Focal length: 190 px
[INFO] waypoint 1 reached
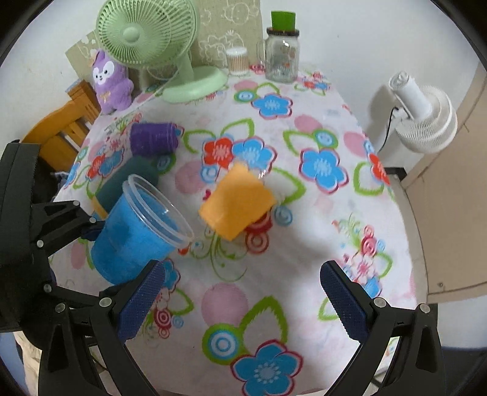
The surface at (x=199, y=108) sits 0.352 m from the camera.
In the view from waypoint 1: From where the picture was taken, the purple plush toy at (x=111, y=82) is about 0.324 m away.
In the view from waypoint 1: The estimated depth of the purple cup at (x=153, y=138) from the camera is 0.259 m.
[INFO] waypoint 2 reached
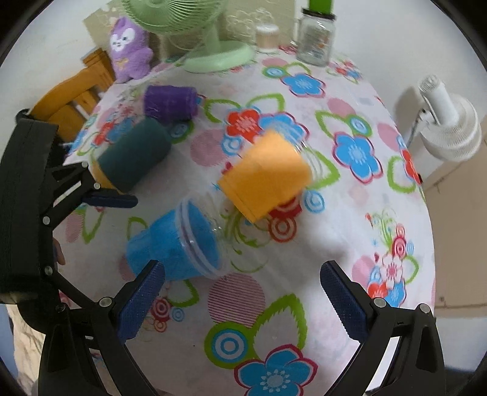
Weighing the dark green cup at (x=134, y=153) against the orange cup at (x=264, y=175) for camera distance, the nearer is the orange cup.
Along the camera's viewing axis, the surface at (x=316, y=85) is 0.275 m out.
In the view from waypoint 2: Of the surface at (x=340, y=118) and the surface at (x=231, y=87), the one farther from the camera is the surface at (x=231, y=87).
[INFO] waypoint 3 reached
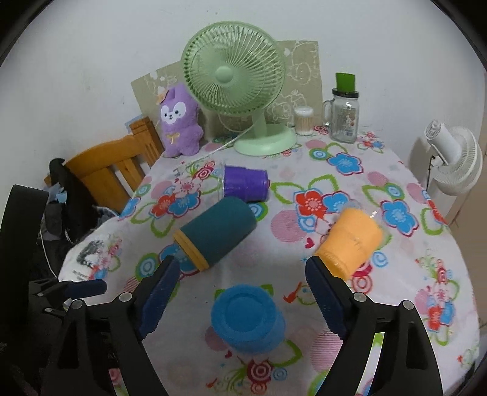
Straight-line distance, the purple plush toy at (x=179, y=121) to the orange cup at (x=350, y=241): 0.492 m.
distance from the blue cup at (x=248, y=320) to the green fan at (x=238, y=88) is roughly 0.353 m
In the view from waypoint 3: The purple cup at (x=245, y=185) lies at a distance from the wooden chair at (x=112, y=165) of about 0.685 m.
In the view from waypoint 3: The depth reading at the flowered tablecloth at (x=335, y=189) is 0.313 m.
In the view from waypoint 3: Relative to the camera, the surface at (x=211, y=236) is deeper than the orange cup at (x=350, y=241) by 0.057 m.
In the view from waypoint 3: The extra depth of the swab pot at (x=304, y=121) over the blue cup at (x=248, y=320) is 0.335 m.
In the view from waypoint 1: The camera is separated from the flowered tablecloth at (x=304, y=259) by 0.214 m.
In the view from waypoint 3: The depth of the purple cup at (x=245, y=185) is 0.292 m.
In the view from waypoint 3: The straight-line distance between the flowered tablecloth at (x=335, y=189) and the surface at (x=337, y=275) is 0.188 m.
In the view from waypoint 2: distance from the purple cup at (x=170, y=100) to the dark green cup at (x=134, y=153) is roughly 0.092 m
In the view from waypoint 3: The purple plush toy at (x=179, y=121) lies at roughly 0.464 m from the camera.
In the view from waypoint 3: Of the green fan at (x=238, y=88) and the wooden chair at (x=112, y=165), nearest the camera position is the green fan.
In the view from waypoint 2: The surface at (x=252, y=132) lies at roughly 0.240 m from the camera.
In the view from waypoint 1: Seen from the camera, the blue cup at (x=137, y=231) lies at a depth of 0.116 m.
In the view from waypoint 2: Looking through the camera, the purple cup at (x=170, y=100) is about 0.216 m away.
